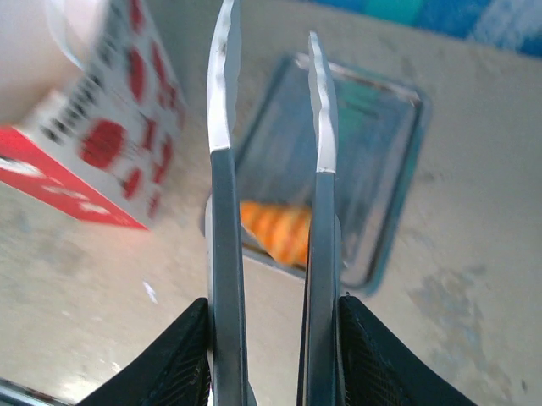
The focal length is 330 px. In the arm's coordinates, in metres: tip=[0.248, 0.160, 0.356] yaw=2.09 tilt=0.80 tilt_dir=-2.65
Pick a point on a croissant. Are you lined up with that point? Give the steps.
Croissant: at (277, 226)
Where the gripper would land if it went straight down: (272, 311)
Offset right in the picture ≈ 0.007 m
Offset up in the picture ≈ 0.103 m
Picture right, in the arm's axes = (cos(yaw), sin(yaw)) = (cos(2.09), sin(2.09)) = (-0.496, 0.868)
Picture up, in the arm's axes = (-sin(yaw), cos(yaw)) = (-0.868, -0.496)
Move = offset right × picture right + offset up × picture up = 0.007 × (-0.496, 0.868) + 0.103 × (-0.868, -0.496) = (-0.093, -0.045) m
Target = tip + move = (0.248, 0.160) + (-0.093, -0.045) = (0.155, 0.115) m
Length of the move = √((-0.093)² + (-0.045)²) = 0.103 m
Lined up (within 0.02 m)? 0.103 ≥ 0.02, so no
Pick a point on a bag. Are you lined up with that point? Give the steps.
Bag: at (89, 151)
Where the gripper would land if it went straight down: (272, 311)
Offset right in the picture ≈ -0.155 m
Offset up in the picture ≈ 0.130 m
Picture right, in the arm's axes = (cos(yaw), sin(yaw)) = (cos(2.09), sin(2.09)) = (-0.496, 0.868)
Picture up, in the arm's axes = (-sin(yaw), cos(yaw)) = (-0.868, -0.496)
Move = offset right × picture right + offset up × picture up = -0.155 × (-0.496, 0.868) + 0.130 × (-0.868, -0.496) = (-0.036, -0.199) m
Target = tip + move = (0.248, 0.160) + (-0.036, -0.199) = (0.212, -0.039) m
Length of the move = √((-0.036)² + (-0.199)²) = 0.202 m
Lined up (within 0.02 m)? 0.202 ≥ 0.02, so no
